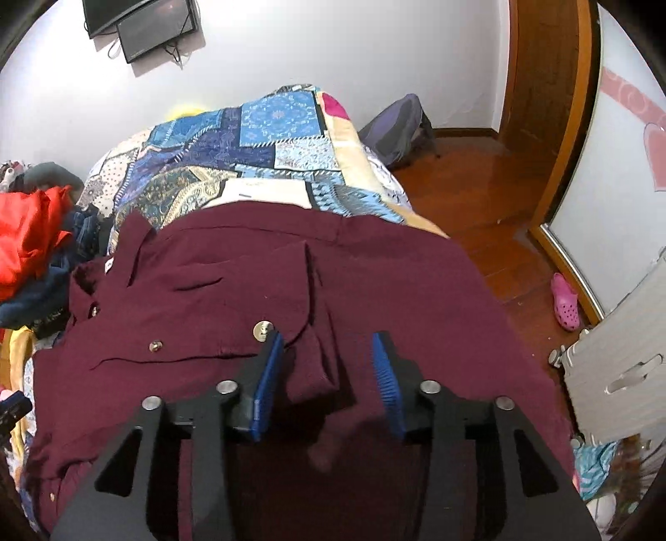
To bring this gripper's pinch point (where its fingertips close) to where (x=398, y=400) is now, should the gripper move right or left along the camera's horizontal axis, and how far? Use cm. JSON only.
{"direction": "right", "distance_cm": 2.3}

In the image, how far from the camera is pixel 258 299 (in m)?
0.152

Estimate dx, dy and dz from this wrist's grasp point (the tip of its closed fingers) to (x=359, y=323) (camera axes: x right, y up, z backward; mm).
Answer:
(20, 8, -20)

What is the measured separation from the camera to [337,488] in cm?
8.8

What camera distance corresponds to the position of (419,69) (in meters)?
1.081

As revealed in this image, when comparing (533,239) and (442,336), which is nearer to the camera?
(442,336)

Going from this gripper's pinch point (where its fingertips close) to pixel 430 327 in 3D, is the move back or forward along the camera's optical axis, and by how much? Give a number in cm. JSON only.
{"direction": "forward", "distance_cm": 2.3}

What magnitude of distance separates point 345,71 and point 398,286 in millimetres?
1425

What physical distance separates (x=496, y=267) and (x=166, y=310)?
1005 millimetres

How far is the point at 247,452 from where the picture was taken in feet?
0.321

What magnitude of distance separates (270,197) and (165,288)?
0.415ft

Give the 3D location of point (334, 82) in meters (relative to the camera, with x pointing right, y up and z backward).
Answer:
(0.052, 1.052, -1.109)

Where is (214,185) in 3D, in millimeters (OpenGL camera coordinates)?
(-119, 98, -251)

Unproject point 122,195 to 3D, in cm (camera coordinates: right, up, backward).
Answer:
(-44.9, 17.7, -41.9)

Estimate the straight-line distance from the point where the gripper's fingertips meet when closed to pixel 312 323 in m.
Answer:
0.021

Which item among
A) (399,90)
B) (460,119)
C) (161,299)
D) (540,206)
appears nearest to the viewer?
(161,299)

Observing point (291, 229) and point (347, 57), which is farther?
point (347, 57)

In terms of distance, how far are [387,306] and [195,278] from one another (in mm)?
137

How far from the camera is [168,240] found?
21.3 cm

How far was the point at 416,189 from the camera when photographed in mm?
1128

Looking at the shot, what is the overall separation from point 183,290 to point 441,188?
124.2cm

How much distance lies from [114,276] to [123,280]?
2.7cm

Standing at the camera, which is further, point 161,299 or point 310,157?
point 310,157

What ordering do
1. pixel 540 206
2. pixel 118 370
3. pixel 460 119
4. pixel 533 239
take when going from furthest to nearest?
pixel 460 119
pixel 533 239
pixel 540 206
pixel 118 370

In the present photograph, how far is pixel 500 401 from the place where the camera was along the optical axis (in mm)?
63

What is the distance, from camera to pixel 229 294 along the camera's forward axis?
158 mm

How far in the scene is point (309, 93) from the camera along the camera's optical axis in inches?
22.31
